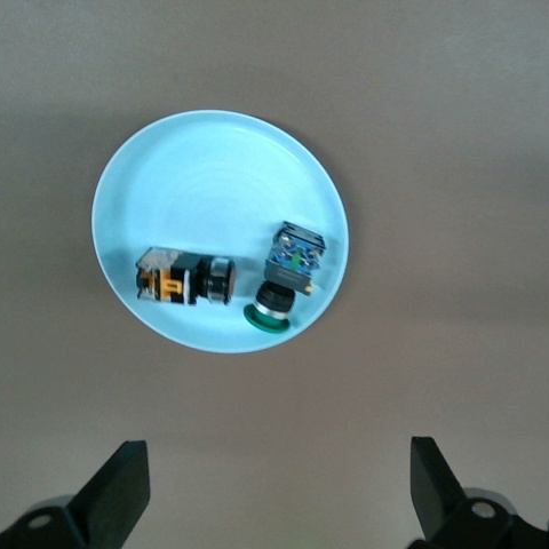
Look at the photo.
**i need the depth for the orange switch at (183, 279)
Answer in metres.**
0.314 metres

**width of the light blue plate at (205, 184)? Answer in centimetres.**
18.5 centimetres

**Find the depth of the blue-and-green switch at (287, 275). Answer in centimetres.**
31.9 centimetres

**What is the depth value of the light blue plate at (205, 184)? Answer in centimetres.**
32.2 centimetres

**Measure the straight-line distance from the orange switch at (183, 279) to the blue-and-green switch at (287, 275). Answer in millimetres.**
74 millimetres

